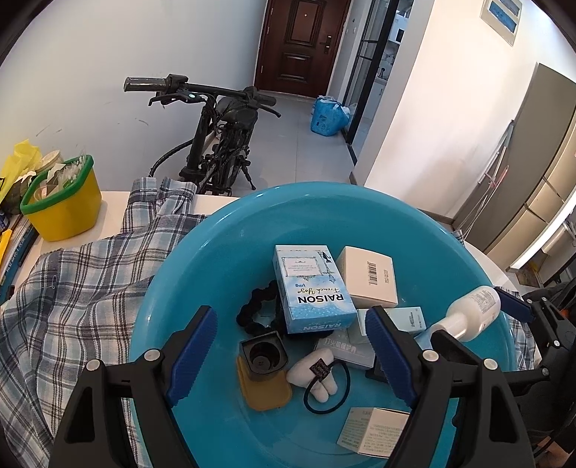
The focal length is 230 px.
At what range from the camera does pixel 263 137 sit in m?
2.090

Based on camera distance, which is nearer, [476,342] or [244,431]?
[244,431]

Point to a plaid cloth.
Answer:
(68, 293)

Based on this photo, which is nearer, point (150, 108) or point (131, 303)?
point (131, 303)

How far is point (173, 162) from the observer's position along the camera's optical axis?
1257 millimetres

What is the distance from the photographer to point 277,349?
150 millimetres

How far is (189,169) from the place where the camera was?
627 mm

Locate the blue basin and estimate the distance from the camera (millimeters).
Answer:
(172, 293), 132 millimeters

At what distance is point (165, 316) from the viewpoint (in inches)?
4.80

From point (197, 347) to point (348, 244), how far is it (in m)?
0.202

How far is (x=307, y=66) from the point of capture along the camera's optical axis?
2.969 meters

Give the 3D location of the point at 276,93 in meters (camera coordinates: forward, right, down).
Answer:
(3.313, -0.190, -2.342)

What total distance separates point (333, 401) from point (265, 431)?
0.234 ft

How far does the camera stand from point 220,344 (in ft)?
0.588

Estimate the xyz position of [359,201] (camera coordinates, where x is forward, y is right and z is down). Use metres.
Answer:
(0.236, 0.076, -0.035)

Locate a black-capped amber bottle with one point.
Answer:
[262, 372]

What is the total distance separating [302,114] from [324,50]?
4.583 ft

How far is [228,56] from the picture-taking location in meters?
1.643

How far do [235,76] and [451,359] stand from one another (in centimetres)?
282.6

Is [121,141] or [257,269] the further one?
[121,141]
